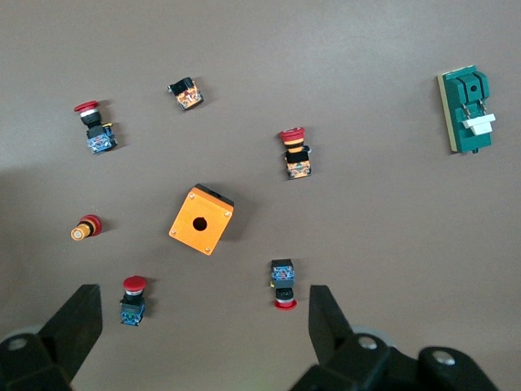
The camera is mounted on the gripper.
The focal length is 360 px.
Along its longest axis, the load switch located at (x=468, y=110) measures 5 in.
